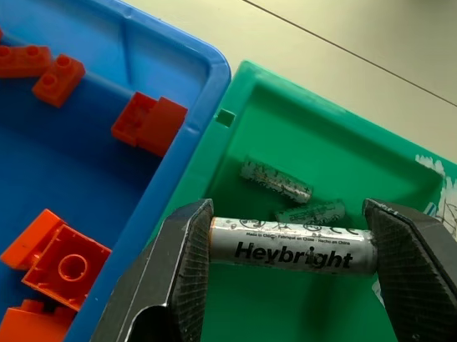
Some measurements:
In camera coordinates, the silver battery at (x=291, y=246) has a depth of 0.093 metres.
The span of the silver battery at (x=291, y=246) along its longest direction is 0.047 metres.
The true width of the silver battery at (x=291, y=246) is 0.013 metres.
